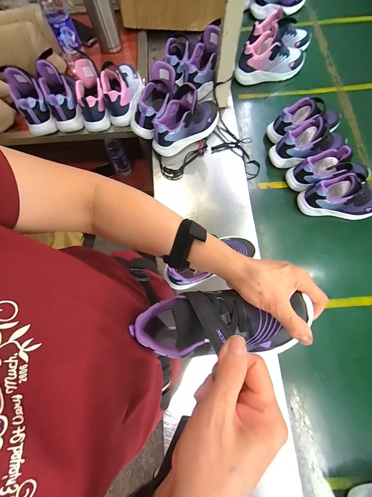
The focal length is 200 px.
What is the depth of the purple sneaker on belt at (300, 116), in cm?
58.9
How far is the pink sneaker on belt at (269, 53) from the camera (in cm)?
66.4
